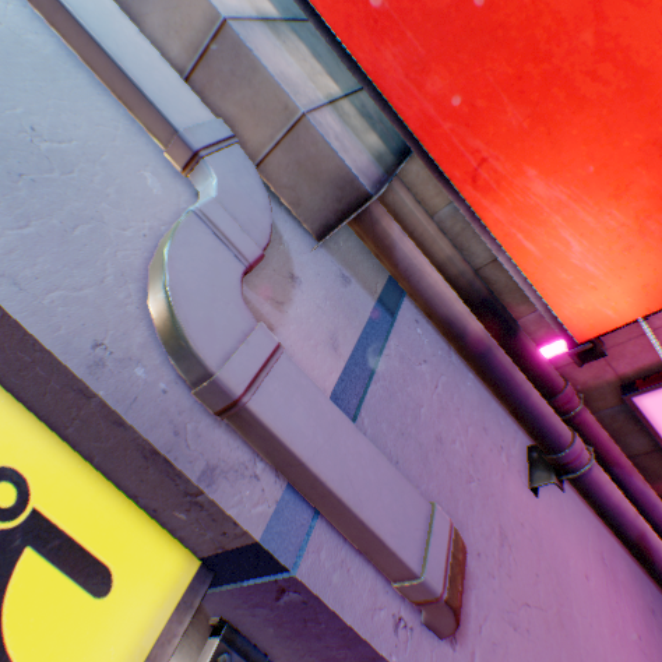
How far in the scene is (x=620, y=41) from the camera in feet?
5.45

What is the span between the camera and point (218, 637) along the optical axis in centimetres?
181

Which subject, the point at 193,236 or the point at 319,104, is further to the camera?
the point at 319,104

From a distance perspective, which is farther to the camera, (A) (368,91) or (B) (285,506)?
(A) (368,91)

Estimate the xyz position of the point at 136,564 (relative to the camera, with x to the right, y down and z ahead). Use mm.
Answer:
(-629, 748, 1486)

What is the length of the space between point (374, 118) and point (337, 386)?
165 centimetres

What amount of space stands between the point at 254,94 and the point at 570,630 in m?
3.11

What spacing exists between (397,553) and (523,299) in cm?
221

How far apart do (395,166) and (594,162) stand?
97 centimetres

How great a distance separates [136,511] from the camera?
5.09 feet

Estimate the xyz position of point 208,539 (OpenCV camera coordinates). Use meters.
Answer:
(-0.41, 0.69, 1.53)

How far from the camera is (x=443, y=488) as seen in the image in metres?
2.21

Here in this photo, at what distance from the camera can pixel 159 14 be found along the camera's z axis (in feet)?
6.25

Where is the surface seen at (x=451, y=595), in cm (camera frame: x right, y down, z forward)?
(43, 93, 165)

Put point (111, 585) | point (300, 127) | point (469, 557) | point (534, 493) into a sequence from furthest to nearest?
1. point (534, 493)
2. point (469, 557)
3. point (300, 127)
4. point (111, 585)

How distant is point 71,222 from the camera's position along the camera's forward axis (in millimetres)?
1438

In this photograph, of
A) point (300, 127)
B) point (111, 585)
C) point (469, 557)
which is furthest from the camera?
point (469, 557)

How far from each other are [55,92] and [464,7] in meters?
1.64

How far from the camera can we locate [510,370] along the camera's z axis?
2.54m

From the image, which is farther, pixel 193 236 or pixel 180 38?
pixel 180 38

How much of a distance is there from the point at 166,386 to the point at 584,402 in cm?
324

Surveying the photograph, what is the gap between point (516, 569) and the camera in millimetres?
2339

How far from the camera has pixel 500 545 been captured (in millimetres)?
2339
